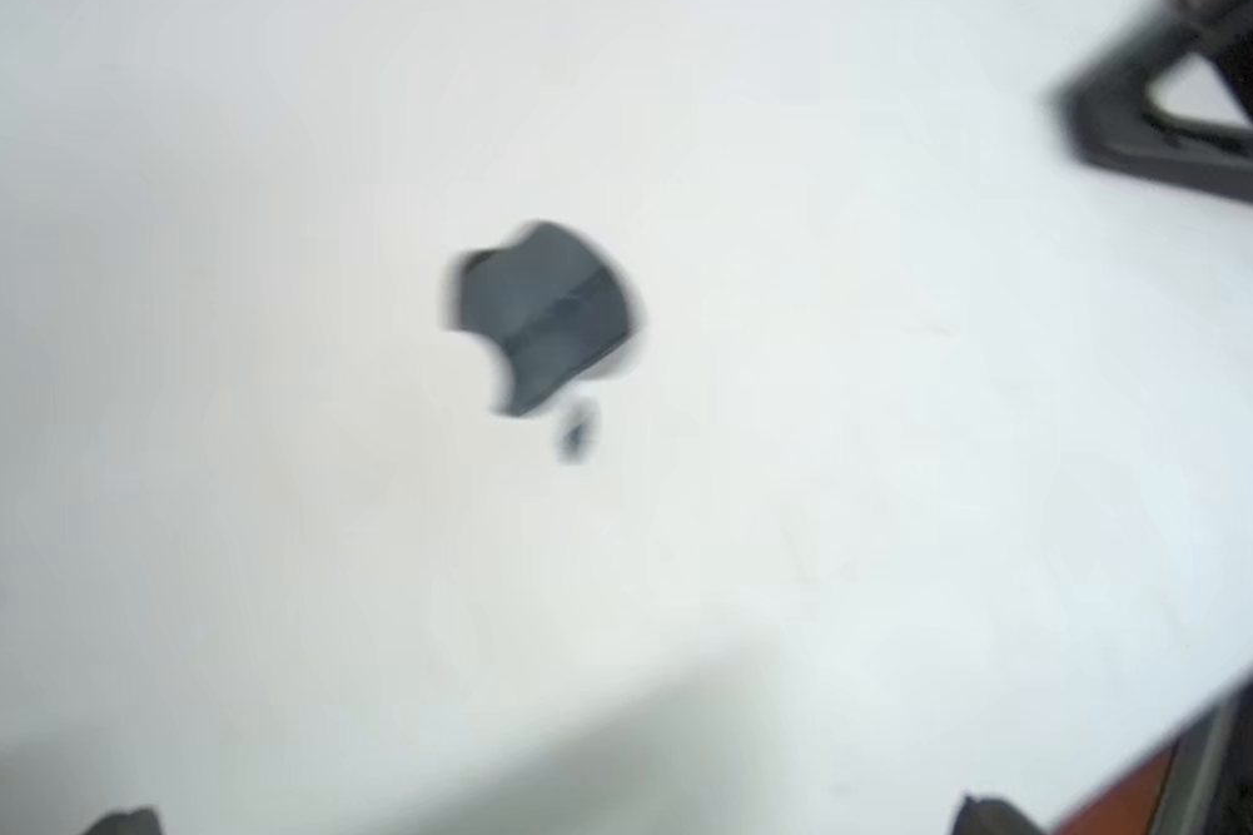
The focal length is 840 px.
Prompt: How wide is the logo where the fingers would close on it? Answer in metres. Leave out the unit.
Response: 0.026

